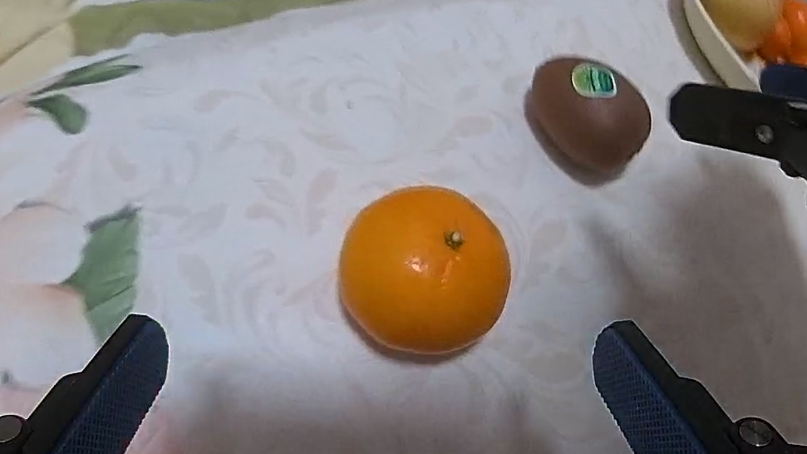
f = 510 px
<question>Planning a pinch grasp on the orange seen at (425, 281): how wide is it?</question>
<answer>around 5.7cm</answer>
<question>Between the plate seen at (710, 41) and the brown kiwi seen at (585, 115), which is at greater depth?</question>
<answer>the plate</answer>
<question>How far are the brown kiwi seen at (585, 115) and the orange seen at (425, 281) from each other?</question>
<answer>around 11.4cm</answer>
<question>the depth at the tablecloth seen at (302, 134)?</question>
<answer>around 22.4cm</answer>
